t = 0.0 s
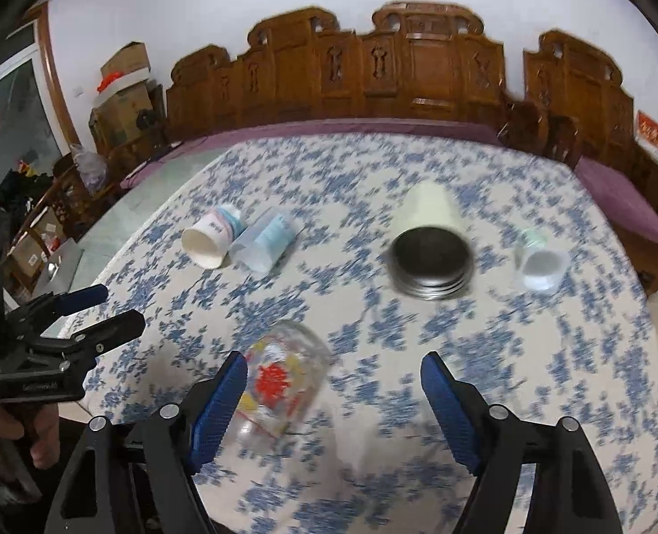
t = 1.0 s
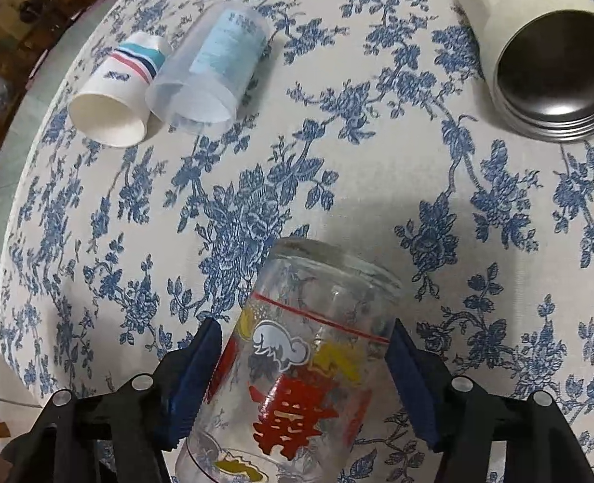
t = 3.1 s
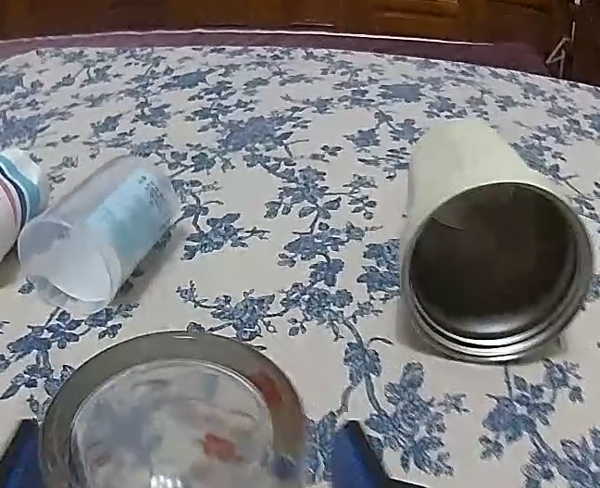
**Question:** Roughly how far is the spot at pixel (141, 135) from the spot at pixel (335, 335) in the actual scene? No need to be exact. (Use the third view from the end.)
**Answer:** Roughly 203 cm

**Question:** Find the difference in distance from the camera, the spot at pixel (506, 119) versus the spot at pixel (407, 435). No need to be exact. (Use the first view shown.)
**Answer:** Roughly 68 cm

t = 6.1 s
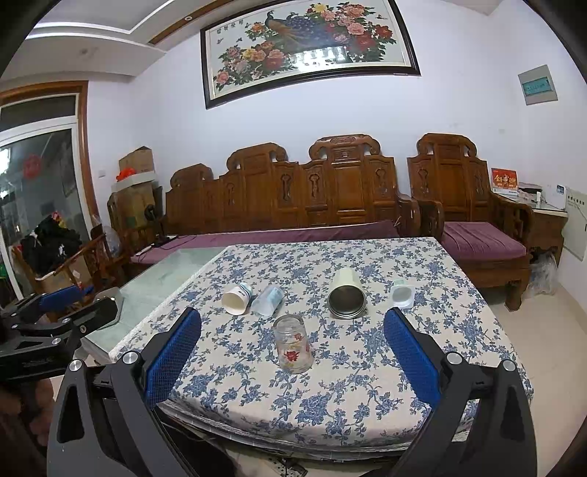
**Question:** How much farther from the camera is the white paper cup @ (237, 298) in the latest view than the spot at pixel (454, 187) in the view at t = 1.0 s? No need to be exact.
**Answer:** 44 cm

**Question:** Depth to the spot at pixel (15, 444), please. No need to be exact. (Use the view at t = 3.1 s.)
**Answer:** Roughly 10 cm

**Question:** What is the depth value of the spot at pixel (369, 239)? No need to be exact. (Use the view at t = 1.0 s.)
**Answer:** Roughly 14 cm

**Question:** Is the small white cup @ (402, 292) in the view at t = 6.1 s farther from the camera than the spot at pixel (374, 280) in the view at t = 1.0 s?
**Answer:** Yes

